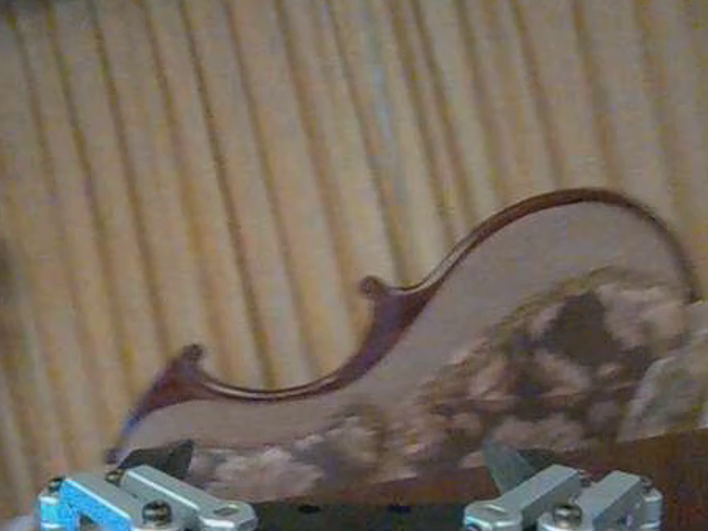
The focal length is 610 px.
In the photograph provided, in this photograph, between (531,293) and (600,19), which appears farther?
(600,19)

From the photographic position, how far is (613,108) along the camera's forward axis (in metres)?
2.178

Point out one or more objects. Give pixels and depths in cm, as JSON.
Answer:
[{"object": "sofa", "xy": [506, 353], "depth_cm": 140.5}]

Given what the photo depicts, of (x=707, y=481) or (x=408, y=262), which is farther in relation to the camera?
(x=408, y=262)

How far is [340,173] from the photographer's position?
87.48 inches

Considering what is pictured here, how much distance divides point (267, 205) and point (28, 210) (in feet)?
3.176

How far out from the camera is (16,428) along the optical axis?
2.351 m

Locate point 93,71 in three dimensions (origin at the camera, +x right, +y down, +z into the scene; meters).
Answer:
(-0.999, -0.743, 2.325)

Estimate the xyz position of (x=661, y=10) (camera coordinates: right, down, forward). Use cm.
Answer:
(101.5, -84.2, 216.2)

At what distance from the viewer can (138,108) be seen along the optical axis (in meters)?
2.307

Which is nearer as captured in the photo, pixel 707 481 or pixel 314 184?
pixel 707 481

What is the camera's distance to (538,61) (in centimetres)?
220.1

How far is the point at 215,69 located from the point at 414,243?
971 mm

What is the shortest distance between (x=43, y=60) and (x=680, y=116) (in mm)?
2321

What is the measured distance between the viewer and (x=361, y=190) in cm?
221.1

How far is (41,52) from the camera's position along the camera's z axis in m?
2.346

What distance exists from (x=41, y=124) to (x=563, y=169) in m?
1.958

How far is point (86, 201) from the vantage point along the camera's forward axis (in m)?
2.327
